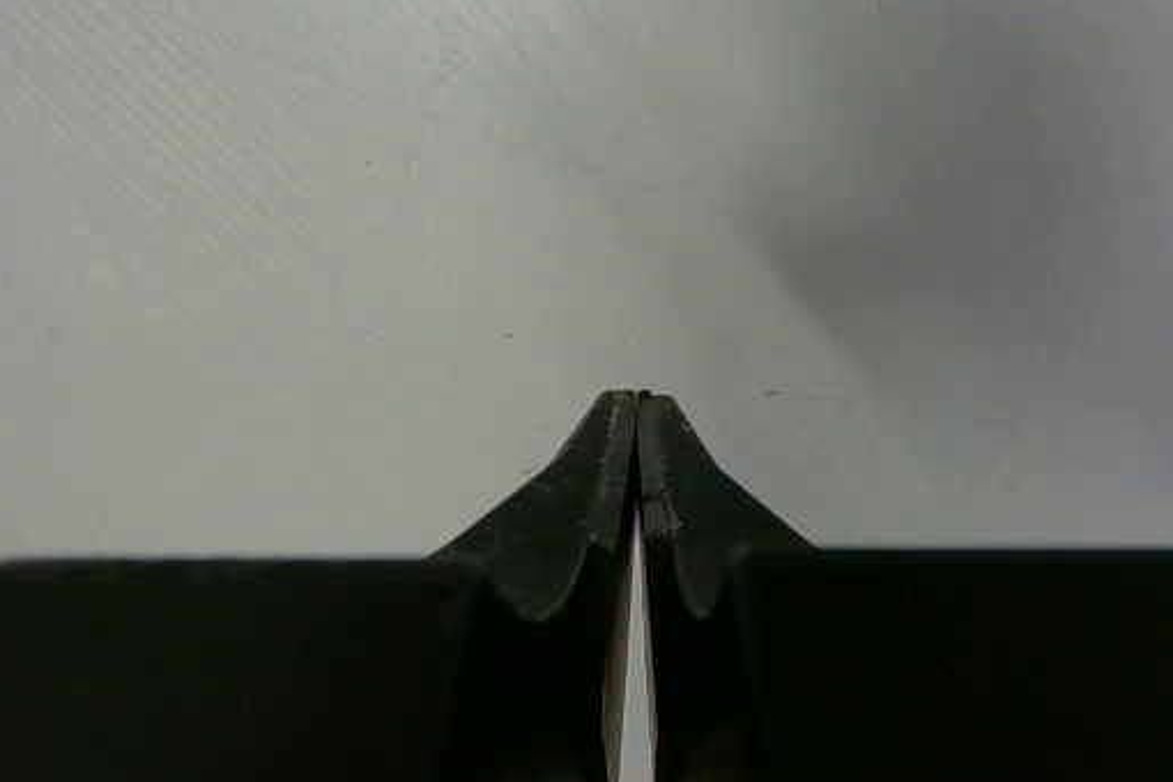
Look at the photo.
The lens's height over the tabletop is 16.8 cm.
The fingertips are 5.4 cm off the tabletop.
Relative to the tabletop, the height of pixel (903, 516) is 0.0 cm.
